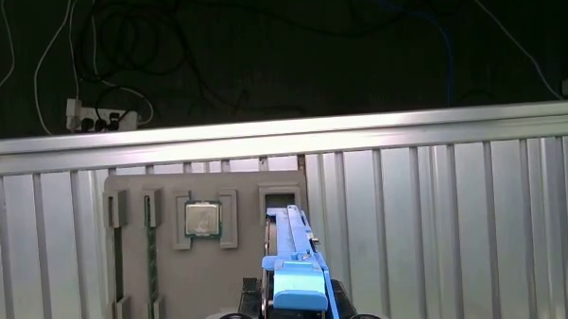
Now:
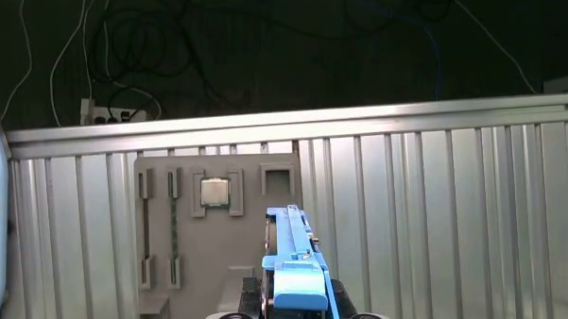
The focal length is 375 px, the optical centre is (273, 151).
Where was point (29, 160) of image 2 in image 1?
out of view
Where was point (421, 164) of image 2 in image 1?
[453, 184]
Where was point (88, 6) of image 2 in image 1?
out of view
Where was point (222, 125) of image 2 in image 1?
[212, 136]
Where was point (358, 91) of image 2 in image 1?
[364, 90]
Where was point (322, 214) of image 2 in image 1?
[334, 240]
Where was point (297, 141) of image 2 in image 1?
[303, 155]
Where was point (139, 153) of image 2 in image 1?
[111, 170]
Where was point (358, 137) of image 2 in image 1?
[377, 150]
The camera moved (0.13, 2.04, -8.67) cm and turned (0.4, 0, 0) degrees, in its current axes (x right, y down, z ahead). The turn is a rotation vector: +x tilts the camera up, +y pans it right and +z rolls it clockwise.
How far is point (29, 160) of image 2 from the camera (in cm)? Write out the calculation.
Match in image 1: out of view, so can't triangulate
Depth by eye ≈ 47.6 cm
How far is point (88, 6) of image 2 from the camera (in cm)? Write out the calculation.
Match in image 1: out of view, so can't triangulate
Depth by eye ≈ 131.5 cm
